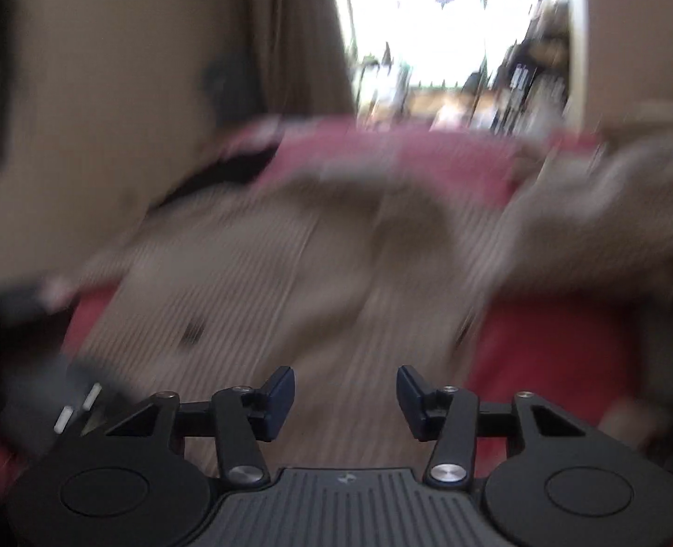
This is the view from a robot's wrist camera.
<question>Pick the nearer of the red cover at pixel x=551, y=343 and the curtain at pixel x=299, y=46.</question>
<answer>the red cover</answer>
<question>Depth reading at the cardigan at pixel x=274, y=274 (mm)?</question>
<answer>roughly 478 mm</answer>
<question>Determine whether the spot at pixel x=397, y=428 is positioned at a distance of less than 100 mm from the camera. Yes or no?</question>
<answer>no</answer>
